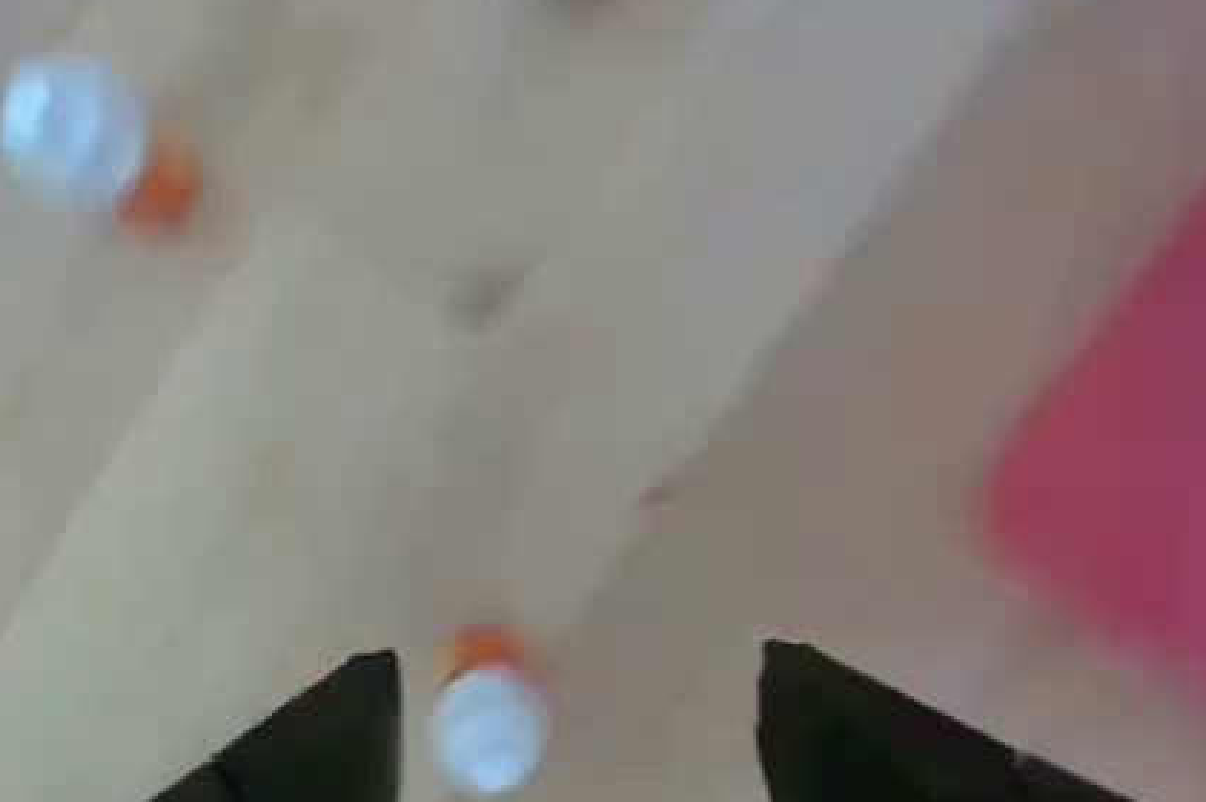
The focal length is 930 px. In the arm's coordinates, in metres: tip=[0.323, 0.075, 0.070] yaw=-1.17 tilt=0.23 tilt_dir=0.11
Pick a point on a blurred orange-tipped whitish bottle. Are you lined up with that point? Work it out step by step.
Blurred orange-tipped whitish bottle: at (485, 717)
Going straight down, the gripper lands at: (514, 557)
Error right in the image ≈ -0.007 m
Error up in the image ≈ -0.020 m
Image right, in the arm's axes = (cos(yaw), sin(yaw)) = (cos(-1.17), sin(-1.17)) = (0.390, -0.921)
Image up, in the arm's axes = (-sin(yaw), cos(yaw)) = (0.921, 0.390)
Move = error right · image right + error up · image up = -0.007 · (0.390, -0.921) + (-0.020) · (0.921, 0.390) = (-0.021, -0.001) m
Target = tip + move = (0.323, 0.075) + (-0.021, -0.001) = (0.302, 0.074) m
Length of the move = √((-0.021)² + (-0.001)²) = 0.021 m
Lined up (within 0.02 m)? 0.021 ≥ 0.02, so no
